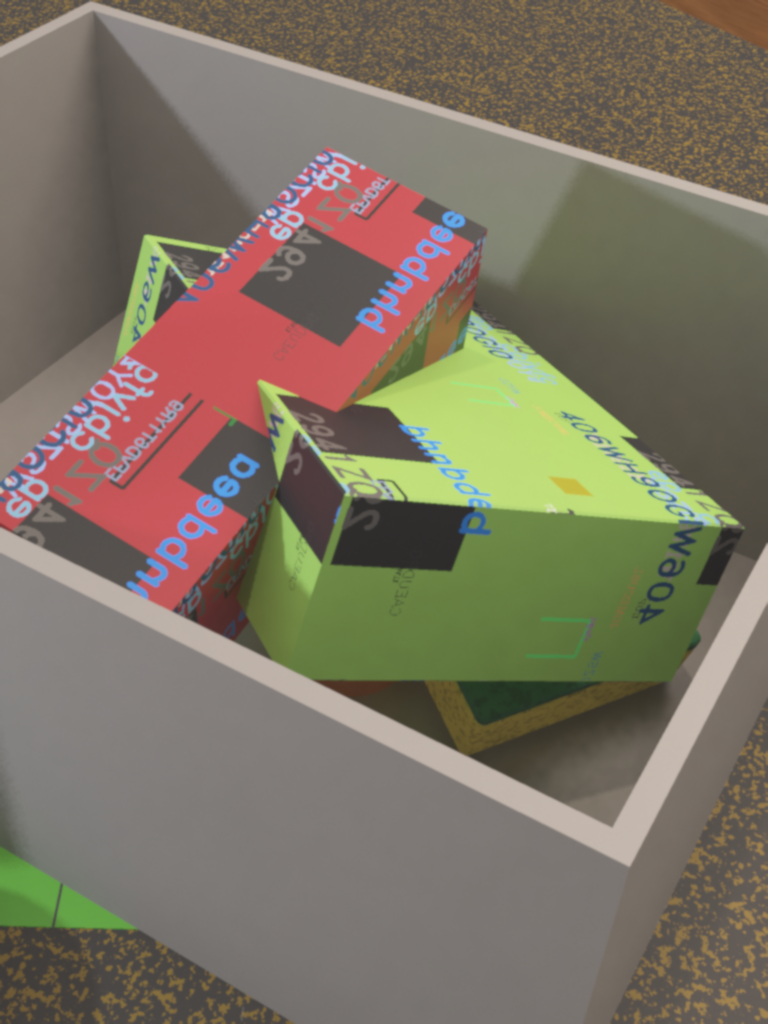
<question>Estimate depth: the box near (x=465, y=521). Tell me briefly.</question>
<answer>Close to 389 millimetres.</answer>
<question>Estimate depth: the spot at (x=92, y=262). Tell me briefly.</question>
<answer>Close to 693 millimetres.</answer>
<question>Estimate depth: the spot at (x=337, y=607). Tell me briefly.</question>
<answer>Close to 386 millimetres.</answer>
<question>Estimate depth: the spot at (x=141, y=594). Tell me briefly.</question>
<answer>Close to 380 millimetres.</answer>
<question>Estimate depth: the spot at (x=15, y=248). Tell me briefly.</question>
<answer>Close to 636 millimetres.</answer>
